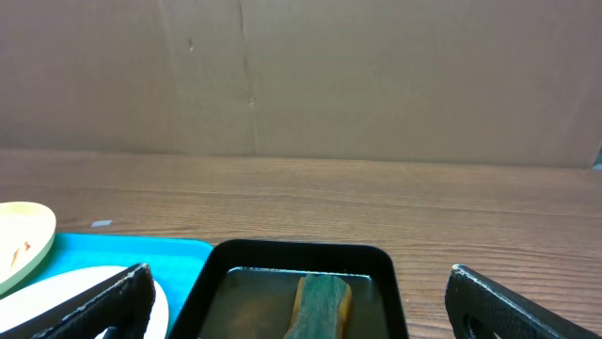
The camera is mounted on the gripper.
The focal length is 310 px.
the point at (214,74) distance to camera ... 58cm
farther from lens, the point at (359,196) or the point at (235,250) ... The point at (359,196)
range to the point at (240,26) ... 54cm
